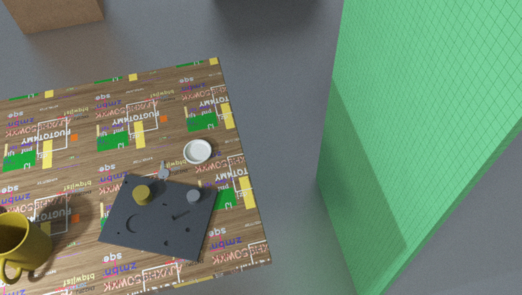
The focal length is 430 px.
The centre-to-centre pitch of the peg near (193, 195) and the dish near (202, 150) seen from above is 11.5 centimeters.
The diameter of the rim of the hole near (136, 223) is 4.1 centimeters.
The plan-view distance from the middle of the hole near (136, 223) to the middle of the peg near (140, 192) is 5.7 centimeters.
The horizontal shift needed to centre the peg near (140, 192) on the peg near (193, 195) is 10.5 centimeters.
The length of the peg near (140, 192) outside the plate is 2.4 centimeters.
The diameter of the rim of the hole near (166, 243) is 1.1 centimeters.
